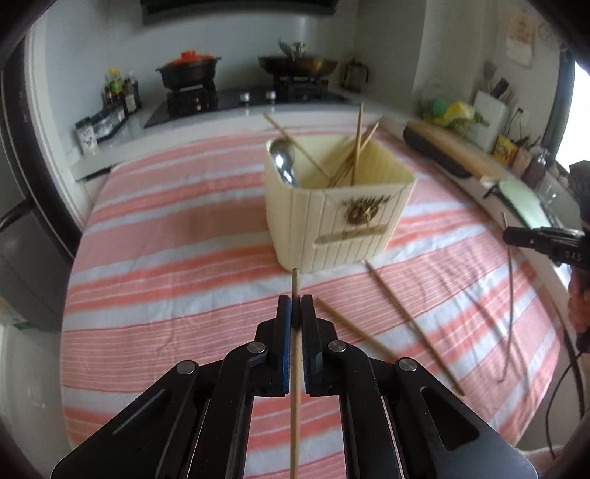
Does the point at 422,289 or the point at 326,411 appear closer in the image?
the point at 326,411

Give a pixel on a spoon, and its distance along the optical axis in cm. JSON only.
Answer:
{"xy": [283, 162], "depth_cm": 27.9}

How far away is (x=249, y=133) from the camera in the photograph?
22.64 inches

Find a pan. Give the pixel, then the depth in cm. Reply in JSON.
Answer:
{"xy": [298, 65], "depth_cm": 61.7}

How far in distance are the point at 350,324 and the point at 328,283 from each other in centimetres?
6.1

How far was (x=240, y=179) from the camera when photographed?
419 millimetres

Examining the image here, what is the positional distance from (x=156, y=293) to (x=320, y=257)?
21.3 cm

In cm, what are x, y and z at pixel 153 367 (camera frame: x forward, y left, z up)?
(18.8, 15.4, -13.6)

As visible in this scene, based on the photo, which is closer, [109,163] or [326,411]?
[326,411]

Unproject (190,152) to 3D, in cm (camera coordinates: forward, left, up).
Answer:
(49.9, 25.9, 23.1)

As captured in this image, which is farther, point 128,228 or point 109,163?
point 109,163

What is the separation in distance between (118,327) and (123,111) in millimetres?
878

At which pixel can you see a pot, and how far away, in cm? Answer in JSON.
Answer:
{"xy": [187, 69], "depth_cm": 53.8}

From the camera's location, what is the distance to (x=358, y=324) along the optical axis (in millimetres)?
244

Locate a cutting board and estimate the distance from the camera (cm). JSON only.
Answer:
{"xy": [453, 151], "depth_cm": 47.6}

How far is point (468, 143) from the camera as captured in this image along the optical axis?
648mm

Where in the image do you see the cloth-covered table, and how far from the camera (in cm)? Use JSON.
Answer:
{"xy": [177, 258], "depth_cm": 28.7}

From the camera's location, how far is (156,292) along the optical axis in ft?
0.817

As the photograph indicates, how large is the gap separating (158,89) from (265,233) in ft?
3.375

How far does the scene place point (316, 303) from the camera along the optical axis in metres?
0.260

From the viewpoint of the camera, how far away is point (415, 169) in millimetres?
511

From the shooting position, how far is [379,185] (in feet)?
0.695

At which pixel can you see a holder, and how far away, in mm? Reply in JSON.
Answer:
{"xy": [332, 216], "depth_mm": 224}
